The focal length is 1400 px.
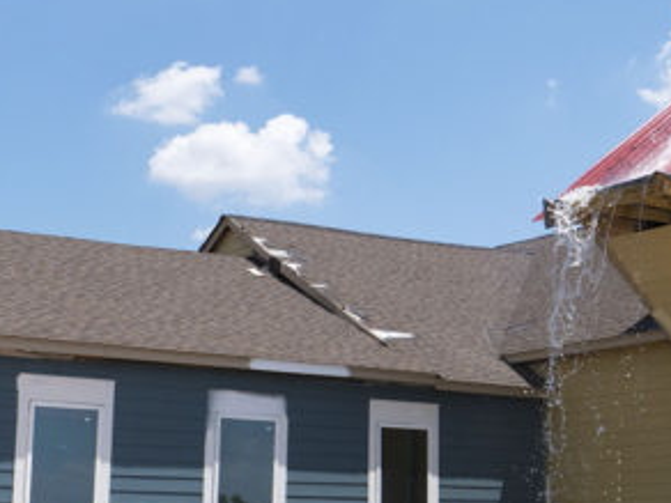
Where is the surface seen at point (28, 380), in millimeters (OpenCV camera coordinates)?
(-3368, 1417, 15815)

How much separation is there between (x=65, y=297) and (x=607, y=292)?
7623mm

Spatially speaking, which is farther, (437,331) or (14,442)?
(437,331)

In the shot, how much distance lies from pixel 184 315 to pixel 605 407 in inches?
228

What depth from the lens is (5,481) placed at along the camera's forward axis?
50.9ft

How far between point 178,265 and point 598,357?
6091mm

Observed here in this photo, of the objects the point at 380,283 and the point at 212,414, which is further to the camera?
the point at 380,283

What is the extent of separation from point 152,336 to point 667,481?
265 inches

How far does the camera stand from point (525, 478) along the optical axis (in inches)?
764

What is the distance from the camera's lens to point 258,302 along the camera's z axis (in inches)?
760

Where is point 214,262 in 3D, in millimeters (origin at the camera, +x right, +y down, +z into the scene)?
(-1761, 166, 20885)

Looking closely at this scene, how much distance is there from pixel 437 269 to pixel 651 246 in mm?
6876

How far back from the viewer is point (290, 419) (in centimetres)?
1748

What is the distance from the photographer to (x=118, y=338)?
16183 millimetres

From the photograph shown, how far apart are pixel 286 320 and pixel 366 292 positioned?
8.15ft

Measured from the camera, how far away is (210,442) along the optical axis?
55.3 ft

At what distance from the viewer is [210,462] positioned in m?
16.8

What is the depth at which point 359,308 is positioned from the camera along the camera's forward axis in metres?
20.1

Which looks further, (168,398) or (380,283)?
(380,283)

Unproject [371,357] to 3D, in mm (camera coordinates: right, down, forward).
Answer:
(471, 1356, 18051)

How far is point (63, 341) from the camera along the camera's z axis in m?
15.8
